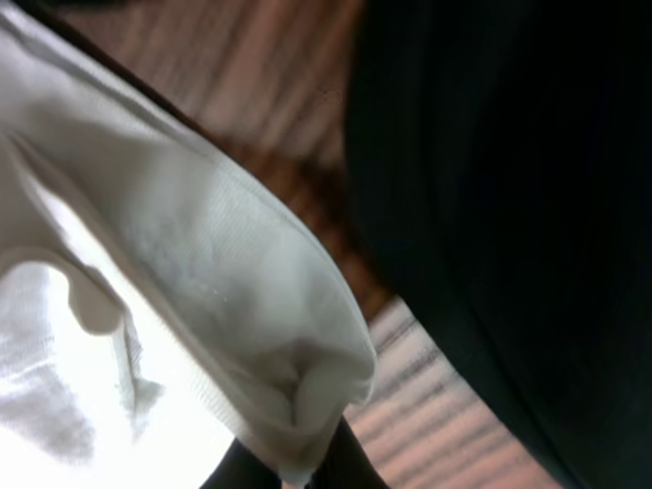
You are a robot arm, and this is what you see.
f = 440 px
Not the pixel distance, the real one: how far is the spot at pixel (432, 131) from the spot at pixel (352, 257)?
26 mm
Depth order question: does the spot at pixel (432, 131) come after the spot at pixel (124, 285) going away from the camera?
no
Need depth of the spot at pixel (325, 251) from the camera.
That's 77 mm.
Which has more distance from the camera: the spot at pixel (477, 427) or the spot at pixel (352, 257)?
I think the spot at pixel (477, 427).
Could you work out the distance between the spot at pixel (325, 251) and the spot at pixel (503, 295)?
Roughly 31 mm in a straight line.
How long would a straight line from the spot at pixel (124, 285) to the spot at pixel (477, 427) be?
Close to 80 mm.
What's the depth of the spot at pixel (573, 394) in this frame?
86 mm from the camera.
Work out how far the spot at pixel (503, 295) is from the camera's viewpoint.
Depth: 76 mm.
